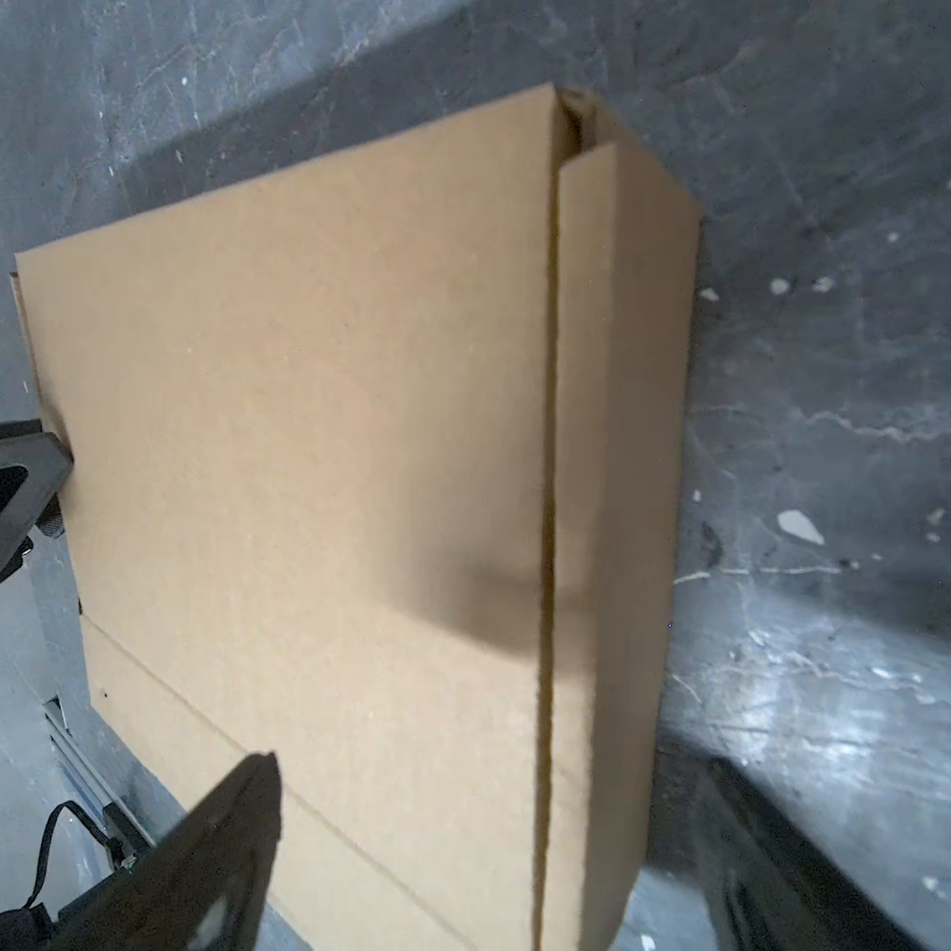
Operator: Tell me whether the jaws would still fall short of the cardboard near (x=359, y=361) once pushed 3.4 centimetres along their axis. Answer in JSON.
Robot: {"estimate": true}
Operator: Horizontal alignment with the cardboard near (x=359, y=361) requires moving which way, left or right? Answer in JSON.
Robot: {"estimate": "left"}
